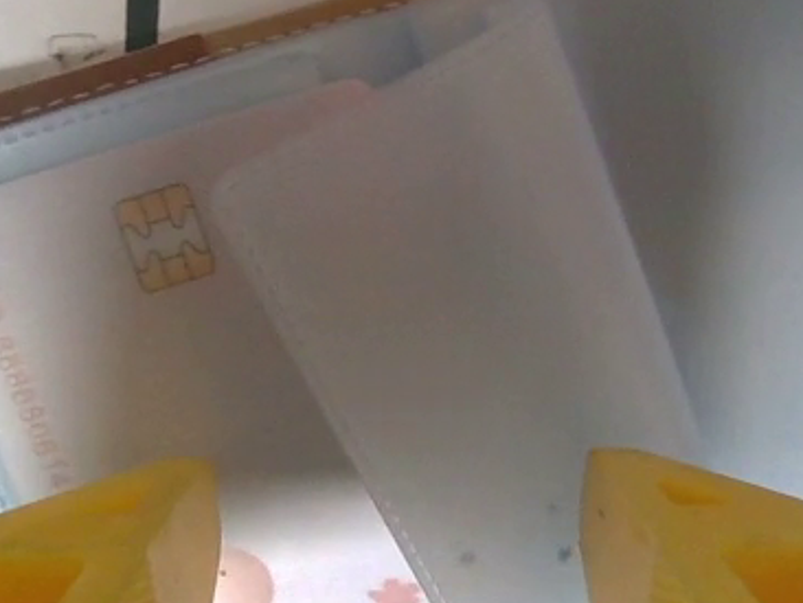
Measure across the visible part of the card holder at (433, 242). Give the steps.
Physical size ≈ 3.8 cm
Edge pixels: (357, 466), (653, 303)
Size in the image = sqrt((653 - 357)^2 + (466 - 303)^2) = 338 px
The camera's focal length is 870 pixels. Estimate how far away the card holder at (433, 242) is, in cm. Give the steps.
Distance = focal length * physical size / size in the image = 870 * 3.8 / 338 = 9.8 cm
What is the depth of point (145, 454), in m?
0.101
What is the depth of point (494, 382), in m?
0.095
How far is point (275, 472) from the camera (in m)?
0.100
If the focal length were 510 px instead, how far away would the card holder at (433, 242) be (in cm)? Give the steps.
Distance = focal length * physical size / size in the image = 510 * 3.8 / 338 = 5.7 cm
